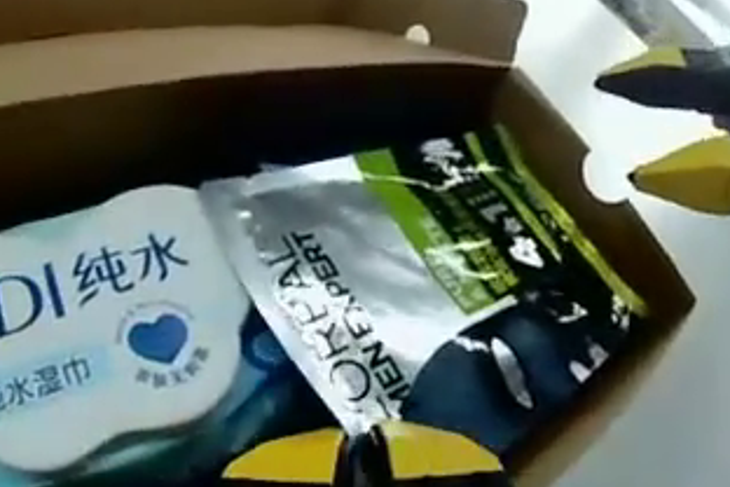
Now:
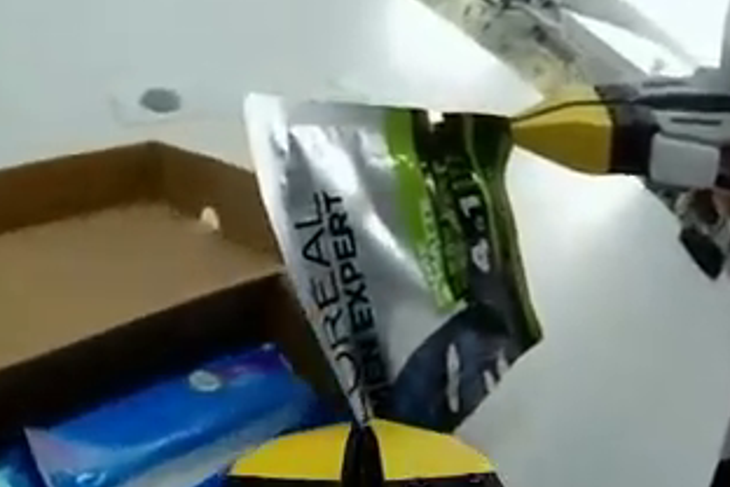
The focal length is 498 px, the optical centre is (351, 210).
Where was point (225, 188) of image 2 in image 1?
[436, 7]
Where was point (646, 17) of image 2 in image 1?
[723, 4]
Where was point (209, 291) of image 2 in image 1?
[451, 62]
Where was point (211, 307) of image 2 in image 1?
[448, 80]
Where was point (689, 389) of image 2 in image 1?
out of view
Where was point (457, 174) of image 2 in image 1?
moved
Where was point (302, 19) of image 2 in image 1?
out of view
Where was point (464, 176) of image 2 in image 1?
moved
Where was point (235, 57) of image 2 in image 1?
out of view
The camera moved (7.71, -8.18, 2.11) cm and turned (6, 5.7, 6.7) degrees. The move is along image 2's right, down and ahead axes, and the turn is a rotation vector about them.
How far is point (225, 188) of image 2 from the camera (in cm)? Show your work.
In image 1: (436, 7)
Lens distortion: too large to triangulate
Depth by eye ≈ 26.6 cm
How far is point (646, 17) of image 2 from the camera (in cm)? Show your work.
In image 1: (723, 4)
Lens distortion: too large to triangulate
Depth by eye ≈ 379.9 cm
